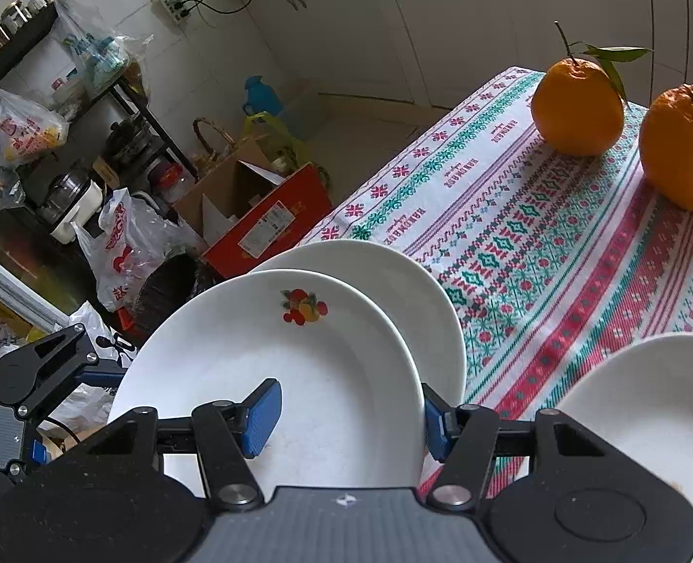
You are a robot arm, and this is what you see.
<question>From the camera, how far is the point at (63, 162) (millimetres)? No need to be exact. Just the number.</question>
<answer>1093</answer>
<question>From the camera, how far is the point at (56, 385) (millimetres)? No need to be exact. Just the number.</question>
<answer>166</answer>
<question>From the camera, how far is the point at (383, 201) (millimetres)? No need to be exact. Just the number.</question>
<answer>288</answer>
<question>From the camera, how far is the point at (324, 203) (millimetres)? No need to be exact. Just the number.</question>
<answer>841</answer>
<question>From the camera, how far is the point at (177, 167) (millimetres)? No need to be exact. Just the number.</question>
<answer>1257</answer>
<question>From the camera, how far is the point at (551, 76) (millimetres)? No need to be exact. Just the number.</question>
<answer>211</answer>
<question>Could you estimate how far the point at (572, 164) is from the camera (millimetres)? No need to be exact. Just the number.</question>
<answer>242</answer>
